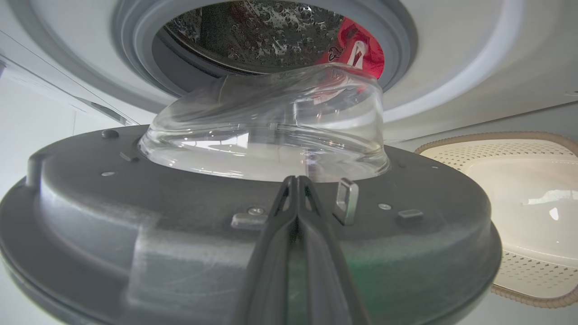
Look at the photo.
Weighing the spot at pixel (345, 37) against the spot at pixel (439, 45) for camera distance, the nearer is the spot at pixel (439, 45).
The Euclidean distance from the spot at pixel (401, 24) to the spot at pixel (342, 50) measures 15.5 cm.
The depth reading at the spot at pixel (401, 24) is 18.6 cm.
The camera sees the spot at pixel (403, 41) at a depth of 20.7 cm.
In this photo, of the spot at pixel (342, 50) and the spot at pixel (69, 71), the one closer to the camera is the spot at pixel (69, 71).
